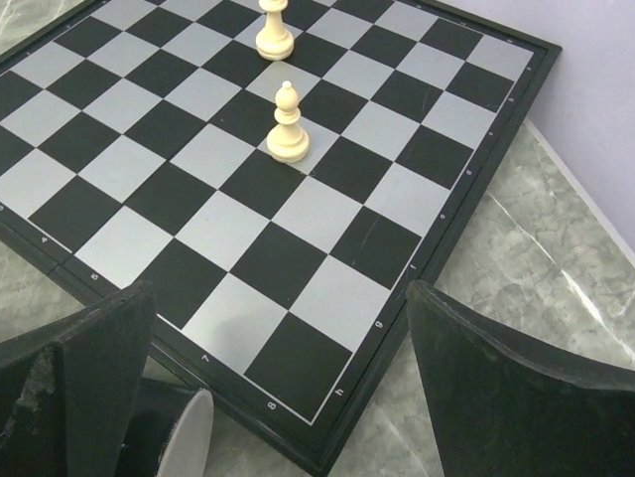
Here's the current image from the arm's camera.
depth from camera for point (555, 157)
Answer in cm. 30.2 cm, roughly.
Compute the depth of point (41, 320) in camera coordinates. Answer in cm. I'd estimate 21.3 cm.
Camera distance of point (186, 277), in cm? That's 20.7 cm.
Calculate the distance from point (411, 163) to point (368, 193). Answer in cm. About 3.4 cm.
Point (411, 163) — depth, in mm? Point (411, 163) sits about 249 mm away.
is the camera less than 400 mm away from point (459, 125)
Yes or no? yes
